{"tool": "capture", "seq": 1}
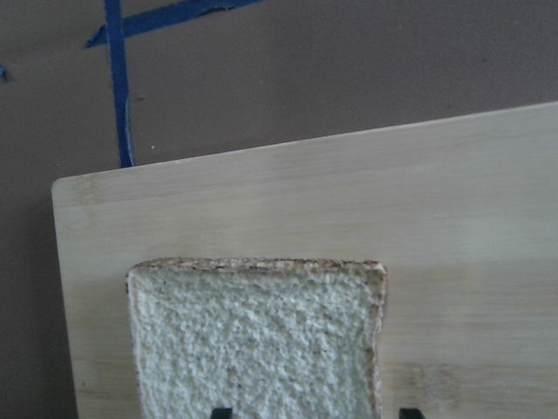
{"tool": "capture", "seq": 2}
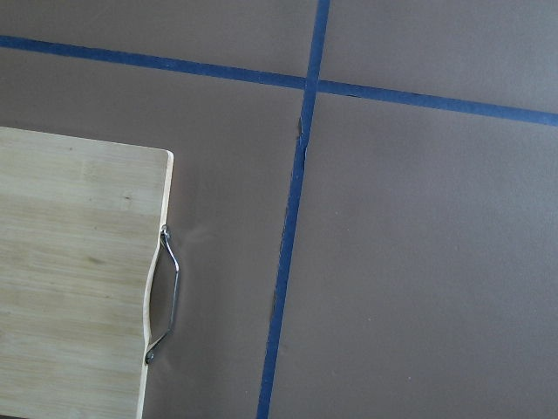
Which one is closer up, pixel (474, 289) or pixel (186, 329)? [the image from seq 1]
pixel (474, 289)
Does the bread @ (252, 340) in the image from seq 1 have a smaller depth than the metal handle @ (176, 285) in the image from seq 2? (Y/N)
Y
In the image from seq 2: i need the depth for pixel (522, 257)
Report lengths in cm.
35.1cm
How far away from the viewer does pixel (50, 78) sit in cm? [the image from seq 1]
22.7cm
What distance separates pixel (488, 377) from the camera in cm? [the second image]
35.5cm
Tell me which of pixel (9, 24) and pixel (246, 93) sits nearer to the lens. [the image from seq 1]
pixel (246, 93)
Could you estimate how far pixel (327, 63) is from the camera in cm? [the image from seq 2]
34.5cm
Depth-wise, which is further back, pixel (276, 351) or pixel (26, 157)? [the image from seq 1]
pixel (26, 157)
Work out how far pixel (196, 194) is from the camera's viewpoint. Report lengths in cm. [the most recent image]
34.9cm
